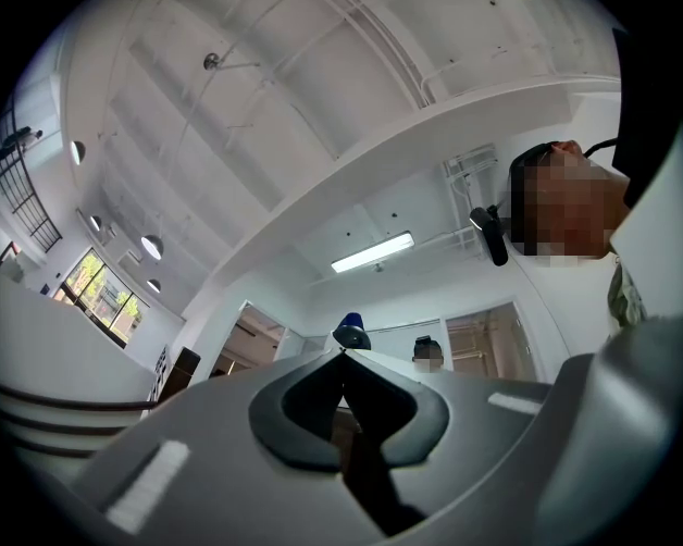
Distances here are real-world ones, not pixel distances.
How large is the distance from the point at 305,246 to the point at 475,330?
3325 mm

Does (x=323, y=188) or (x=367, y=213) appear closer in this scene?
(x=323, y=188)

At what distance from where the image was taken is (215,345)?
187.4cm

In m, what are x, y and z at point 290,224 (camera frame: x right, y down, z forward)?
(-0.332, -0.318, 1.028)

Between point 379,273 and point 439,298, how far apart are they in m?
1.295

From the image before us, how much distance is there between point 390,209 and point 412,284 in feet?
4.158

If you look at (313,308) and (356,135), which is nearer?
(356,135)

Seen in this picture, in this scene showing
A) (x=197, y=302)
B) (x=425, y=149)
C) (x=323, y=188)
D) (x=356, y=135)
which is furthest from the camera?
(x=197, y=302)

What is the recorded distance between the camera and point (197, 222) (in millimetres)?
2940

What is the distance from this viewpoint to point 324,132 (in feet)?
5.671

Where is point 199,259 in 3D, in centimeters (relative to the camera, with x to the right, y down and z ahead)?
(-387.6, -36.2, 367.6)

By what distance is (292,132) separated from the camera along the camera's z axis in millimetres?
1747

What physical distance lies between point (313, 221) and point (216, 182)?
9.131ft

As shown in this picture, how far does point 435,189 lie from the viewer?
1.977 m

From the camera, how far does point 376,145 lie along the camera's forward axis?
0.625 m

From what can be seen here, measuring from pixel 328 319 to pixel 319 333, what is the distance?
342mm

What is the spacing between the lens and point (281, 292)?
3.139 metres

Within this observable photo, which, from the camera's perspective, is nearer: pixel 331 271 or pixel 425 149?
pixel 425 149

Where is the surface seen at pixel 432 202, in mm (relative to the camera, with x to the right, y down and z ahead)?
(1337, -1036, 2126)

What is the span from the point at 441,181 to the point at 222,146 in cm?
335.3

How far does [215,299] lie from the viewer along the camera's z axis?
225.8cm

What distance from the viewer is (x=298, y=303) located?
11.085ft

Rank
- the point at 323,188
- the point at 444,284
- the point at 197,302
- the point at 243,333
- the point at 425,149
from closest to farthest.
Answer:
1. the point at 425,149
2. the point at 323,188
3. the point at 444,284
4. the point at 197,302
5. the point at 243,333
